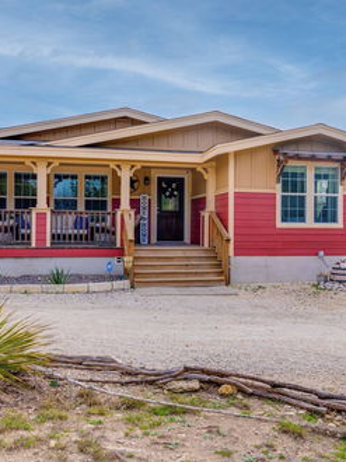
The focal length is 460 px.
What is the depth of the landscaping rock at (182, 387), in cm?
416.8
